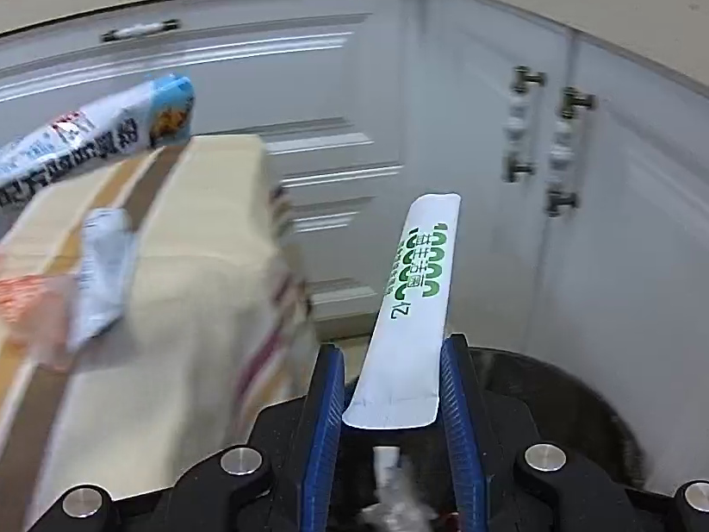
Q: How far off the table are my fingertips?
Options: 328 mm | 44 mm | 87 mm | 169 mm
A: 87 mm
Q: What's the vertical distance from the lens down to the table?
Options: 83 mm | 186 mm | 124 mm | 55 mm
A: 186 mm
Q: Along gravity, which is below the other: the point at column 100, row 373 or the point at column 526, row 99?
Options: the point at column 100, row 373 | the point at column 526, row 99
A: the point at column 100, row 373
